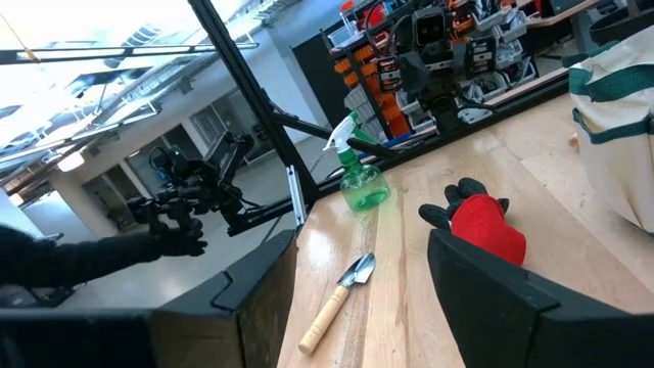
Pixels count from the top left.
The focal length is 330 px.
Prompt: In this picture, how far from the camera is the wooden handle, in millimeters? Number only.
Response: 364

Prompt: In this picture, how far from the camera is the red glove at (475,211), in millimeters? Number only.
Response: 332

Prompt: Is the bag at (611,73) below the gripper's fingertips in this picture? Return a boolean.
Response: False

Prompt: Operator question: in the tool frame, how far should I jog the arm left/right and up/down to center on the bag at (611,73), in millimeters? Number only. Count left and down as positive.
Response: [-207, -48]

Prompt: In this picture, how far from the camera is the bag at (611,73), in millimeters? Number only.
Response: 252

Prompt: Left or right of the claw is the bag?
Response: right

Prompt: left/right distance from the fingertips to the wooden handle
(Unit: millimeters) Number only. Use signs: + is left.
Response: +29

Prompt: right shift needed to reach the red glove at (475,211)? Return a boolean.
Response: True

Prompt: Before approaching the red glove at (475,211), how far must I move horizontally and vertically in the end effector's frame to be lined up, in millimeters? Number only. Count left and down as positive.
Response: [-137, +85]

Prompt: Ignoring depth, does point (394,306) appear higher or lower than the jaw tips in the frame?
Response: Lower

